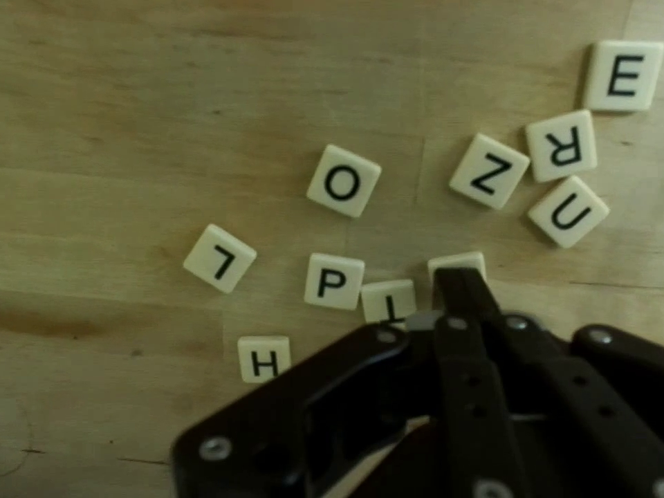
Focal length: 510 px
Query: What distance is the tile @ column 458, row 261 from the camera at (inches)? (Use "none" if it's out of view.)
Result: Somewhere near 6.7 inches.
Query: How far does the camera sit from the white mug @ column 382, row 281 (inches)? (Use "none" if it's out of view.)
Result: none
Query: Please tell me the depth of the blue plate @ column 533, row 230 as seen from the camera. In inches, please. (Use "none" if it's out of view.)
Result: none
